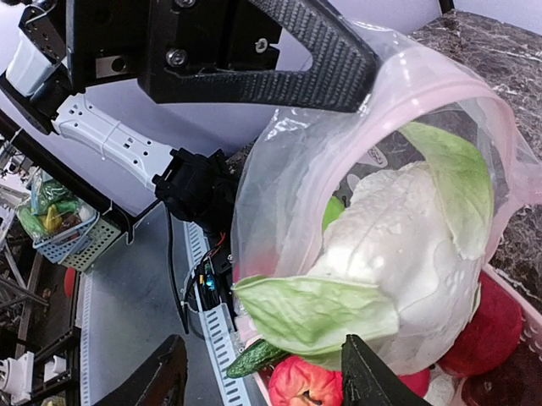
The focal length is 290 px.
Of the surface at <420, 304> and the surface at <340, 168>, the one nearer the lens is the surface at <340, 168>.
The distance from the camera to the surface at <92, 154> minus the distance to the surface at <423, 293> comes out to 45 centimeters.
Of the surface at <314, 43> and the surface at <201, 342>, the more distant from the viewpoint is the surface at <201, 342>.
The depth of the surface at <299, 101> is 7 centimeters.
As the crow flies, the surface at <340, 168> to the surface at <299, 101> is 2 centimeters.
